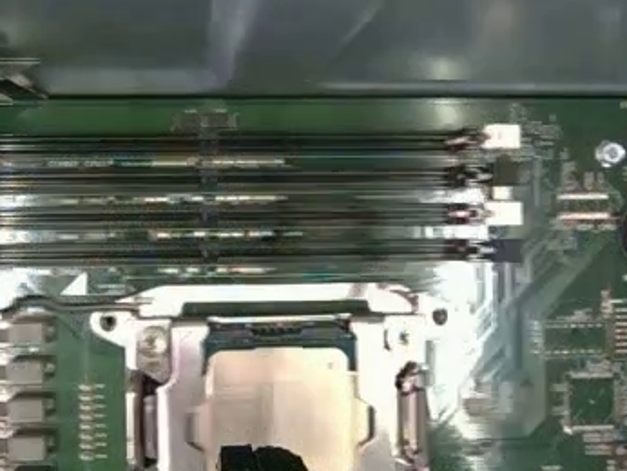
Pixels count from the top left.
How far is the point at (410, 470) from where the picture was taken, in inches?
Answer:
It's about 8.2 inches away.
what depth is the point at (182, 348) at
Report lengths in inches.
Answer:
Maybe 7.6 inches.
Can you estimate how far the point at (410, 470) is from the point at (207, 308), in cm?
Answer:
roughly 7.3 centimeters
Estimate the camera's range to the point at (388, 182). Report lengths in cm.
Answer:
Its depth is about 20.9 centimeters.
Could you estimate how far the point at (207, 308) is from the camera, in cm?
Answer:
20.0 centimeters, roughly.
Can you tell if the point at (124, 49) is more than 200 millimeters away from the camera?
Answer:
No
